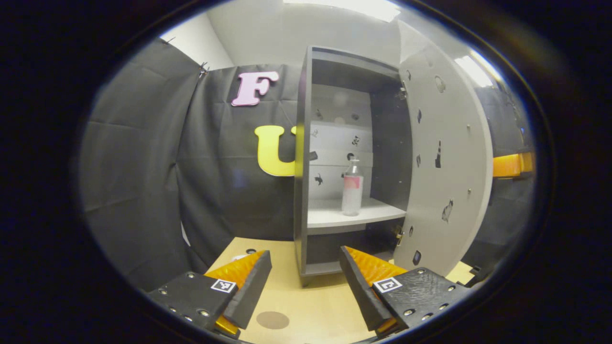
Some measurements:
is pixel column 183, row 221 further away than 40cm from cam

yes

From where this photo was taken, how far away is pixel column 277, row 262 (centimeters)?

62.4cm

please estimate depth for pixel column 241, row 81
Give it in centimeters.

80.0cm

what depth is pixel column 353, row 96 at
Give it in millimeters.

662mm

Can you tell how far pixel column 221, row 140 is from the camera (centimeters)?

77.7cm

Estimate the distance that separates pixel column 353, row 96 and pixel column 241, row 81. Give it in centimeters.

74.8cm

